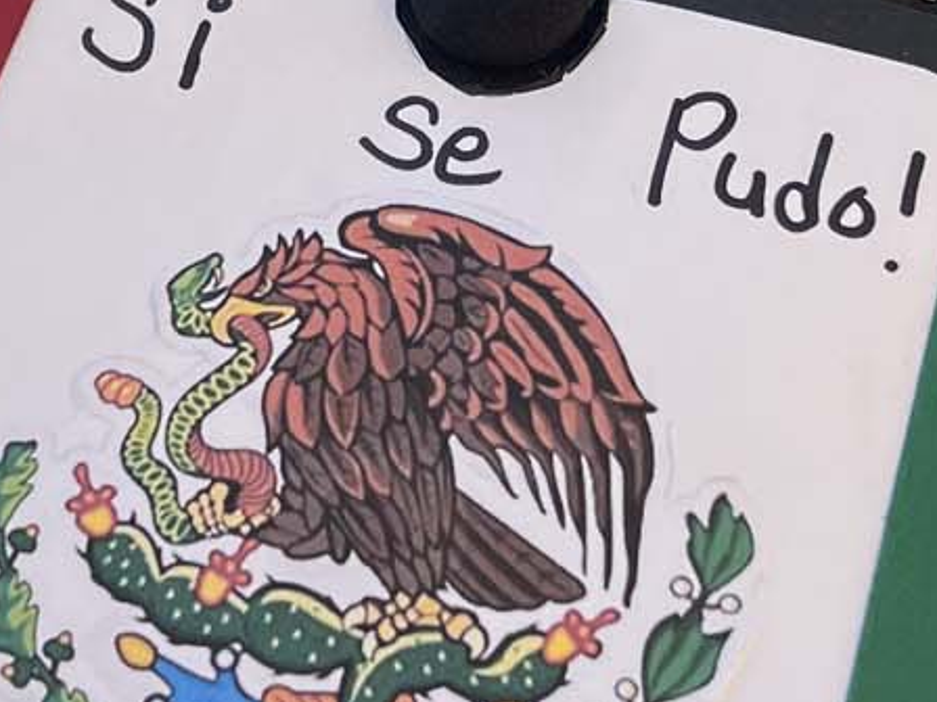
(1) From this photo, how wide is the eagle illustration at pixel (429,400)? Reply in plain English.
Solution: A gripper closing on the eagle illustration at pixel (429,400) needs an opening of about 7.7 cm.
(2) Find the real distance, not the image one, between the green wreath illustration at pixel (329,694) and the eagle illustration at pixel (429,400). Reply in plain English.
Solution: The 3D distance between the green wreath illustration at pixel (329,694) and the eagle illustration at pixel (429,400) comes to 4.7 cm.
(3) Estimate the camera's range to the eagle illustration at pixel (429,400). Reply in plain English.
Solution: From the lens, the eagle illustration at pixel (429,400) is about 42.9 cm away.
